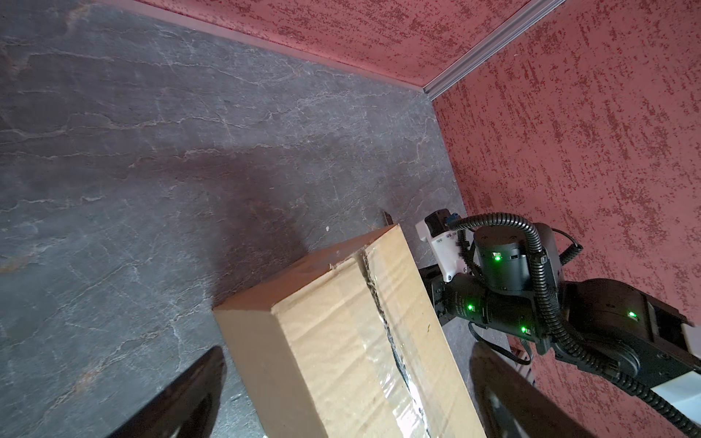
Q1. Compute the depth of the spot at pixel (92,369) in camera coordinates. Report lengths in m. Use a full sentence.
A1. The spot at pixel (92,369) has a depth from the camera of 0.201 m.

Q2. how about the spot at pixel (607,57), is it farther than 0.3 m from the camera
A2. Yes

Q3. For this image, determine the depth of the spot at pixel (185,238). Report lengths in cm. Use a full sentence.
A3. Seen from the camera, the spot at pixel (185,238) lies at a depth of 26.1 cm.

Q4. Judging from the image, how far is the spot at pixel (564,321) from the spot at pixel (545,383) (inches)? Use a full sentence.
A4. The real-world distance between the spot at pixel (564,321) and the spot at pixel (545,383) is approximately 23.3 in.

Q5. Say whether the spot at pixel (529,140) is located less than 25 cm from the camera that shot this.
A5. No

